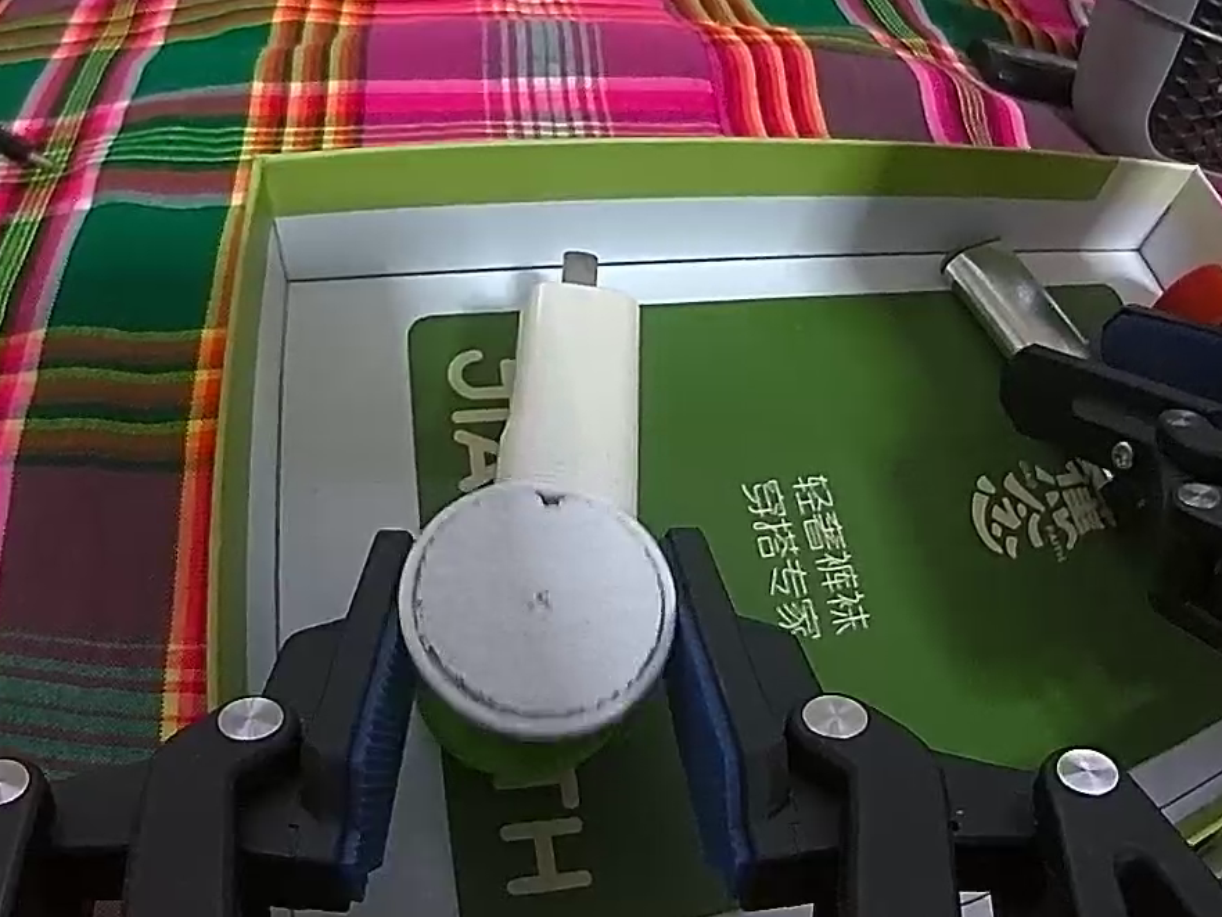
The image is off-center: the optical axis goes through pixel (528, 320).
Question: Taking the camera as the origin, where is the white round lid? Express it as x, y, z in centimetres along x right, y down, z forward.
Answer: (0.1, 3.1, 9.6)

